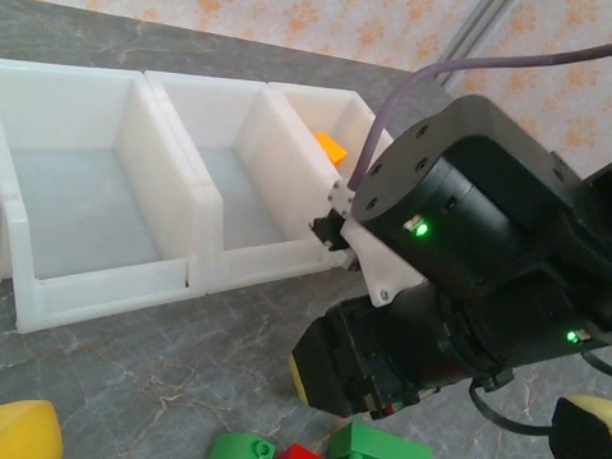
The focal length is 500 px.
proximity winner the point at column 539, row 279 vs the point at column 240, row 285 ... The point at column 539, row 279
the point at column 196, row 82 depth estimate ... 42.4 cm
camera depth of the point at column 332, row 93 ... 52.6 cm
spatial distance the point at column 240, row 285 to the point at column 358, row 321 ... 12.1 cm
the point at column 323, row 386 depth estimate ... 30.5 cm
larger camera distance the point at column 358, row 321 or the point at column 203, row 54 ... The point at column 203, row 54
